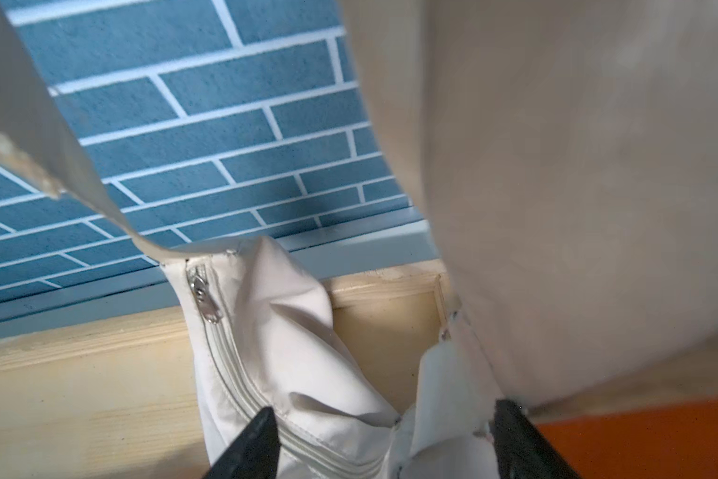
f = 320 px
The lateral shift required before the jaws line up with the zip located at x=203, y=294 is 101 millimetres left.
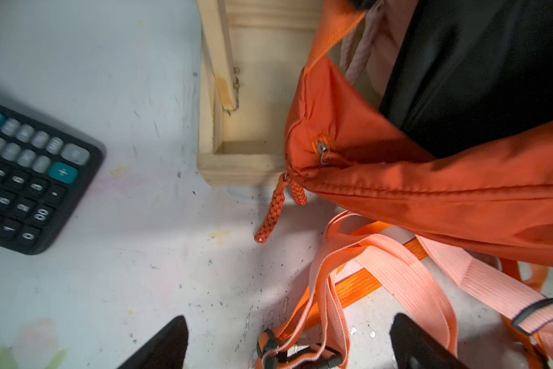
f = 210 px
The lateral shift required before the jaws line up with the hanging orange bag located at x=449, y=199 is 90 millimetres right.
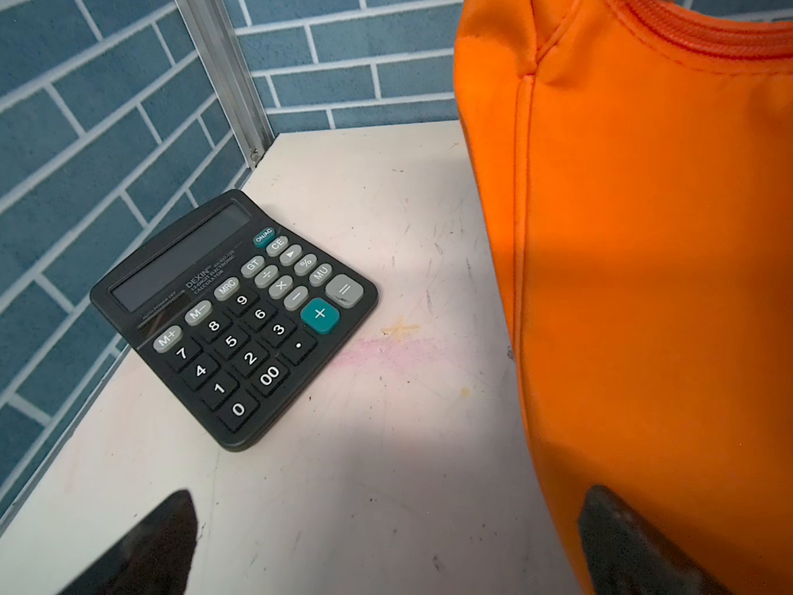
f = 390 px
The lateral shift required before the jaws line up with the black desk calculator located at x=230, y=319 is 96 millimetres left.
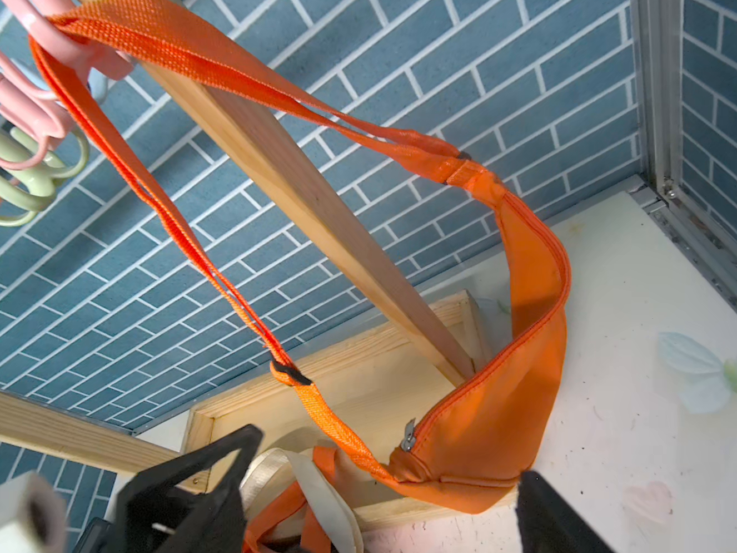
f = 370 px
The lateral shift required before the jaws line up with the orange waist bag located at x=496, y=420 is 105 millimetres right.
